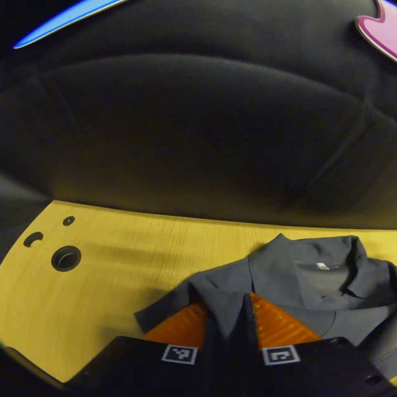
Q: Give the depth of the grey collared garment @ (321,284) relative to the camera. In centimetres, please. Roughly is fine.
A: Roughly 20 centimetres from the viewpoint.
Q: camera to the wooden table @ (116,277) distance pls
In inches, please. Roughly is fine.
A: 9 inches or so.
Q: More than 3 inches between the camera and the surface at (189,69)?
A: Yes.
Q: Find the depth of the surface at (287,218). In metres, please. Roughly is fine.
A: Approximately 0.27 metres.
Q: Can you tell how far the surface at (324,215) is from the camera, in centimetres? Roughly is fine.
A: Around 25 centimetres.
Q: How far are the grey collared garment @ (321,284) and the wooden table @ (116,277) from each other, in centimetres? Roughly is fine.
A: approx 27 centimetres
